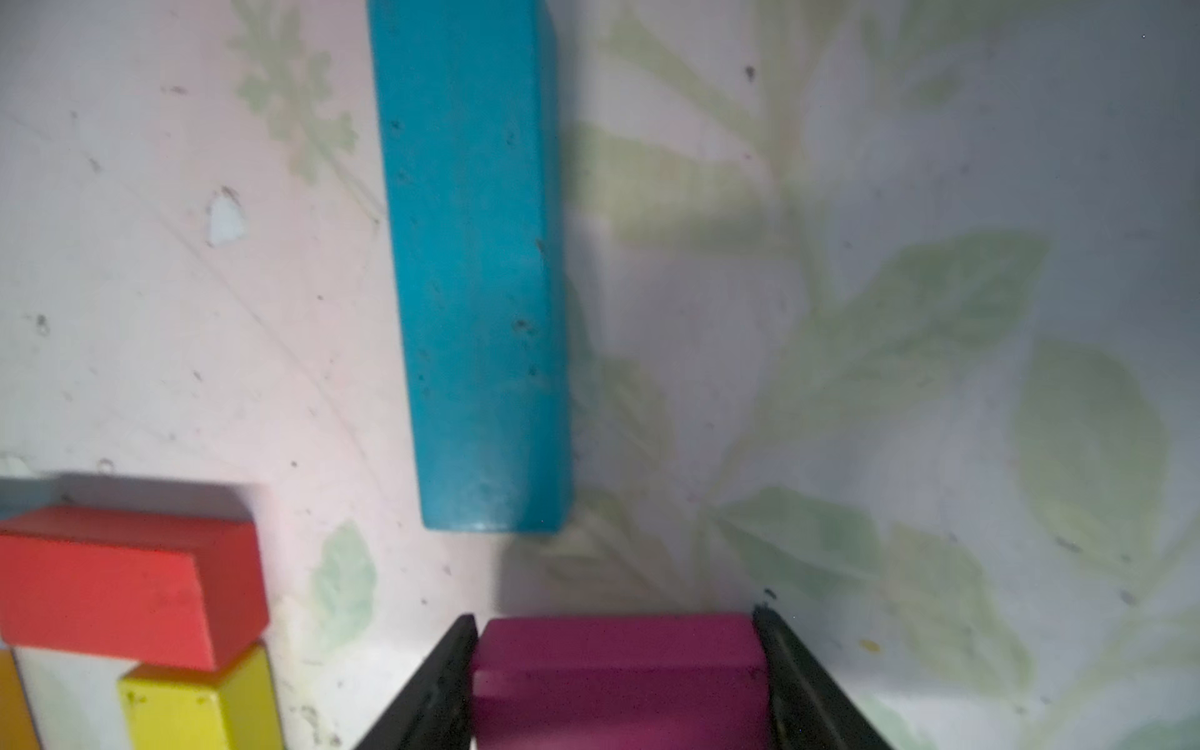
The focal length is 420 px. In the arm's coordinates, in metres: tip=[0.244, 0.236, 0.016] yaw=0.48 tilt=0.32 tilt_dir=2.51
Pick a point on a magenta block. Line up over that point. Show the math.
Magenta block: pixel (577, 683)
Where the gripper would land: (605, 625)
Error right in the image ≈ -0.004 m
Error up in the image ≈ 0.000 m
Image right, in the arm's axes = (cos(yaw), sin(yaw)) = (cos(0.48), sin(0.48)) = (0.887, 0.462)
Image up, in the arm's axes = (-sin(yaw), cos(yaw)) = (-0.462, 0.887)
Move = error right · image right + error up · image up = -0.004 · (0.887, 0.462) + 0.000 · (-0.462, 0.887) = (-0.004, -0.002) m
New position = tip + move = (0.244, 0.236) + (-0.004, -0.002) = (0.240, 0.234) m
Distance to move = √((-0.004)² + (-0.002)²) = 0.004 m
Lined up already (within 0.02 m)? 0.004 < 0.02, so yes
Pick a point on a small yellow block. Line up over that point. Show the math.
Small yellow block: pixel (189, 709)
Where the gripper would land: (605, 625)
Error right in the image ≈ -0.101 m
Error up in the image ≈ -0.025 m
Image right, in the arm's axes = (cos(yaw), sin(yaw)) = (cos(0.48), sin(0.48)) = (0.887, 0.462)
Image up, in the arm's axes = (-sin(yaw), cos(yaw)) = (-0.462, 0.887)
Move = error right · image right + error up · image up = -0.101 · (0.887, 0.462) + (-0.025) · (-0.462, 0.887) = (-0.078, -0.069) m
New position = tip + move = (0.244, 0.236) + (-0.078, -0.069) = (0.166, 0.167) m
Distance to move = √((-0.078)² + (-0.069)²) = 0.104 m
Lined up already (within 0.02 m)? 0.104 ≥ 0.02, so no
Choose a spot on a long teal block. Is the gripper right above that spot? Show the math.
Long teal block: pixel (464, 55)
Where the gripper would land: (605, 625)
Error right in the image ≈ -0.024 m
Error up in the image ≈ 0.104 m
Image right, in the arm's axes = (cos(yaw), sin(yaw)) = (cos(0.48), sin(0.48)) = (0.887, 0.462)
Image up, in the arm's axes = (-sin(yaw), cos(yaw)) = (-0.462, 0.887)
Move = error right · image right + error up · image up = -0.024 · (0.887, 0.462) + 0.104 · (-0.462, 0.887) = (-0.069, 0.081) m
New position = tip + move = (0.244, 0.236) + (-0.069, 0.081) = (0.175, 0.317) m
Distance to move = √((-0.069)² + 0.081²) = 0.106 m
Lined up (within 0.02 m)? 0.106 ≥ 0.02, so no
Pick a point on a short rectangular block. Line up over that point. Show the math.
Short rectangular block: pixel (122, 584)
Where the gripper would land: (605, 625)
Error right in the image ≈ -0.111 m
Error up in the image ≈ 0.006 m
Image right, in the arm's axes = (cos(yaw), sin(yaw)) = (cos(0.48), sin(0.48)) = (0.887, 0.462)
Image up, in the arm's axes = (-sin(yaw), cos(yaw)) = (-0.462, 0.887)
Move = error right · image right + error up · image up = -0.111 · (0.887, 0.462) + 0.006 · (-0.462, 0.887) = (-0.101, -0.046) m
New position = tip + move = (0.244, 0.236) + (-0.101, -0.046) = (0.143, 0.190) m
Distance to move = √((-0.101)² + (-0.046)²) = 0.111 m
Lined up already (within 0.02 m)? 0.111 ≥ 0.02, so no
